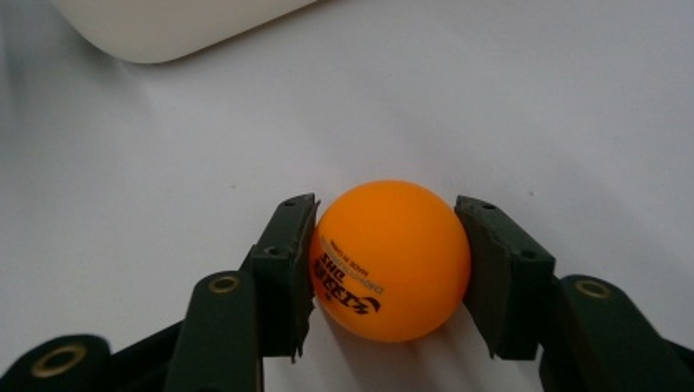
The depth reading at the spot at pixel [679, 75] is 14.3cm.
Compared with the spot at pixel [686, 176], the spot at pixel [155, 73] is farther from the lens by 4.5cm.
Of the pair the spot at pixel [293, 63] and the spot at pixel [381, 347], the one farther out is the spot at pixel [293, 63].
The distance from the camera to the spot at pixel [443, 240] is 6.8cm.
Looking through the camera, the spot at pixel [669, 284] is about 10.6cm away.
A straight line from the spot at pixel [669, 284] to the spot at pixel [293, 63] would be 15.8cm long.
